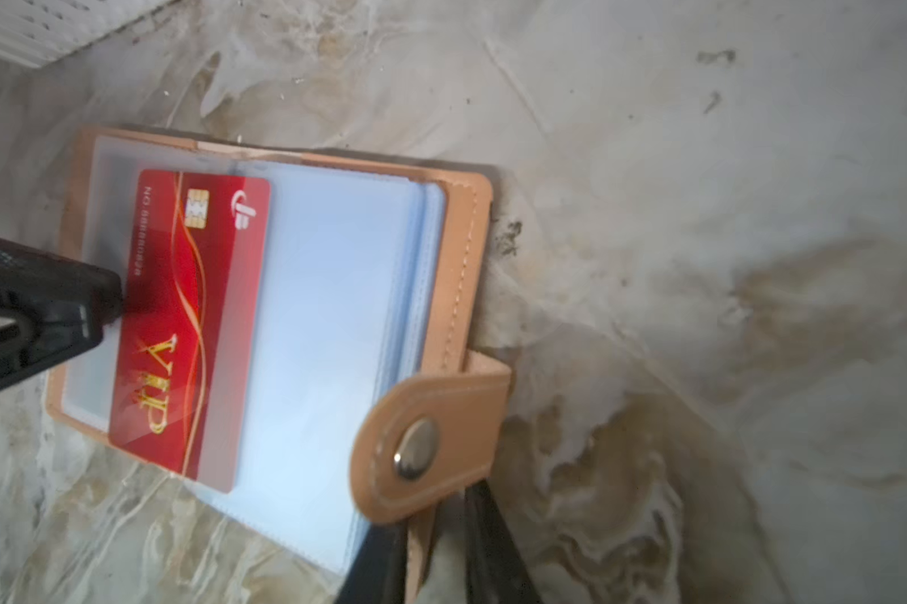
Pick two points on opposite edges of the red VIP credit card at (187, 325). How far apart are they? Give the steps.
True span ≈ 8.5 cm
Opposite edges: (171, 470), (205, 174)
Span in pixels = √((205 - 171)² + (470 - 174)²) = 298 px
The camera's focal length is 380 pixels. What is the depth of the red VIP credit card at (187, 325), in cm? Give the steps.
Distance from the camera = focal length · true span / span in pixels = 380 · 8.5 / 298 = 10.8 cm
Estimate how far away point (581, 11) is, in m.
0.094
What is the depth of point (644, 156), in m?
0.088
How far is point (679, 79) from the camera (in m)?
0.086
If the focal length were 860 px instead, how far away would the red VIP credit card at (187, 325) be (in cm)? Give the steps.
Distance from the camera = focal length · true span / span in pixels = 860 · 8.5 / 298 = 24.5 cm
